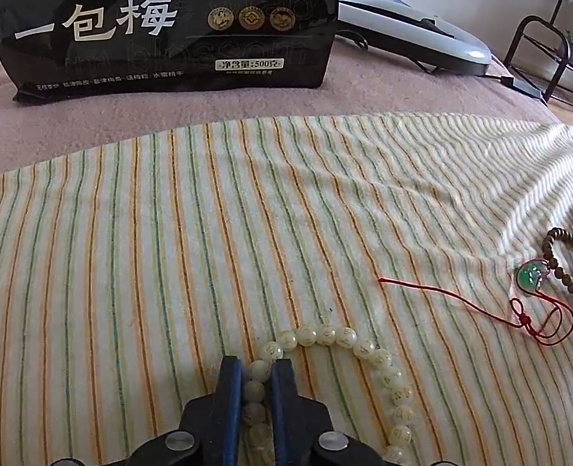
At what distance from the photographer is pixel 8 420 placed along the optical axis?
8.7 centimetres

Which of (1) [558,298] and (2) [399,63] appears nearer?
(1) [558,298]

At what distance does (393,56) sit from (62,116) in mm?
309

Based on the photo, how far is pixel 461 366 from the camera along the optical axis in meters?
0.129

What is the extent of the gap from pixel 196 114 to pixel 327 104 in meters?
0.089

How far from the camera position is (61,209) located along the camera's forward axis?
14.8cm

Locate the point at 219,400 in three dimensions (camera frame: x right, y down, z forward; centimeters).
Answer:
(-1.7, 4.4, 9.0)

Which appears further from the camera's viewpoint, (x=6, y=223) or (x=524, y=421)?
(x=6, y=223)

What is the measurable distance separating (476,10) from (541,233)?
1.940m

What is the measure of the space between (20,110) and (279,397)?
255 millimetres

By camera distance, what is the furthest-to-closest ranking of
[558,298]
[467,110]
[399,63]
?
[399,63]
[467,110]
[558,298]

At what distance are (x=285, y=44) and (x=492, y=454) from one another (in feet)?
0.835

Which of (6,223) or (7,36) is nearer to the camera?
(6,223)

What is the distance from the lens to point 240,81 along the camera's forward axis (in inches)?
9.45

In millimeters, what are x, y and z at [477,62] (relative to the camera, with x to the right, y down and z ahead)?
(206, -187, 329)

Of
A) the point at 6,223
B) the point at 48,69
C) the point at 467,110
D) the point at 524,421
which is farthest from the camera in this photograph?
the point at 467,110

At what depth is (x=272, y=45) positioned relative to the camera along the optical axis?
22.7 cm

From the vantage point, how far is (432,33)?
30.6 centimetres

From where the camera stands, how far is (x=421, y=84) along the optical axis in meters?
0.303

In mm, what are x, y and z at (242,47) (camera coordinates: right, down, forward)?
(-27, -124, 224)

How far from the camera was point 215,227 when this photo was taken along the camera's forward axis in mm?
153

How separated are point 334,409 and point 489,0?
213.4 centimetres

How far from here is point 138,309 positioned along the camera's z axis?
124 millimetres
